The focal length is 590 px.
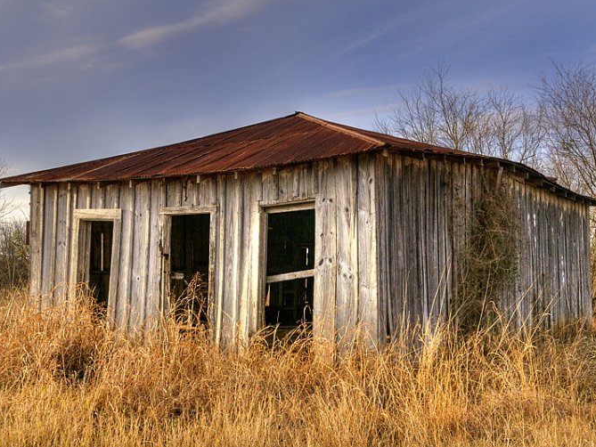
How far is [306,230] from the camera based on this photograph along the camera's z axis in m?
12.5

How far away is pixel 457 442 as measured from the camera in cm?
454

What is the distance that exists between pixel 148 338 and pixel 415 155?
3.75 metres

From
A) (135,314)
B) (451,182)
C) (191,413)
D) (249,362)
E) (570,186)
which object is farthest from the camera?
(570,186)

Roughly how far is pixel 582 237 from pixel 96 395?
32.8 feet

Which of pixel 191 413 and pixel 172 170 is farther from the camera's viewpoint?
pixel 172 170

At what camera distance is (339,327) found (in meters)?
6.79

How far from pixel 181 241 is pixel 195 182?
2.41 metres

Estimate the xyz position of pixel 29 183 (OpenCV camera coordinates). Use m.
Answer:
(-4.66, -0.69, 10.19)

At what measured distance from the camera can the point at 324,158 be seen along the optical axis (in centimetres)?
690

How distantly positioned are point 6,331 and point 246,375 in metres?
3.17

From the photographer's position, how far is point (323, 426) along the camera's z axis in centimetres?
481

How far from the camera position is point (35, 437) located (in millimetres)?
4580

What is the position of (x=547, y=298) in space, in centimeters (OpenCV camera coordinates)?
(422, 127, 998)

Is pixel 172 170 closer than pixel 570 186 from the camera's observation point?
Yes

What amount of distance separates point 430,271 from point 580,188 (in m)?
12.9

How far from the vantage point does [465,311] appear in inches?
298

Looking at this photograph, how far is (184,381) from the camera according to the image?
5.84 metres

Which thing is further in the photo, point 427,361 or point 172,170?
point 172,170

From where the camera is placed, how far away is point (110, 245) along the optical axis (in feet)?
36.7

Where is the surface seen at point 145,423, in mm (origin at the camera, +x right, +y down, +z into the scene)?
(-1240, 1627, 4788)

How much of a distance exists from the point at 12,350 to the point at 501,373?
206 inches

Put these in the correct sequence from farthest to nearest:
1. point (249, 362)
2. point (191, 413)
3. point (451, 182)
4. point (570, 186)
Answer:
1. point (570, 186)
2. point (451, 182)
3. point (249, 362)
4. point (191, 413)
